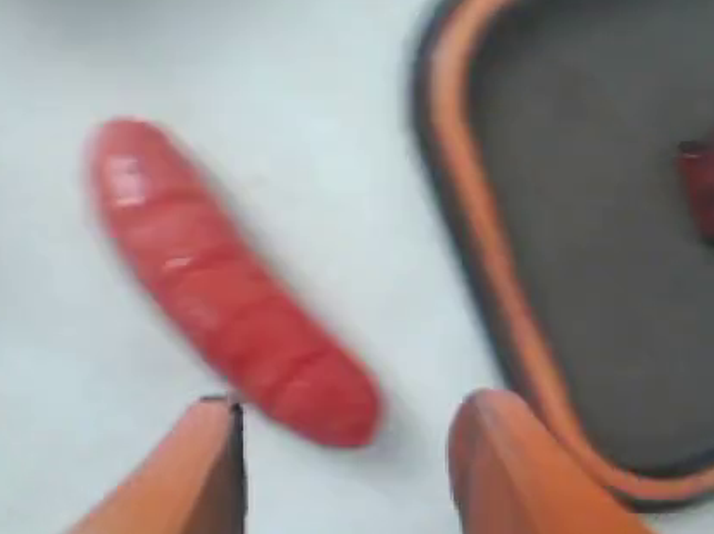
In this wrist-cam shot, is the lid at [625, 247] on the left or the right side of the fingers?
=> Should be right.
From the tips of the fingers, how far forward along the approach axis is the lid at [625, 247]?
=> The lid at [625, 247]: 11.7 centimeters.
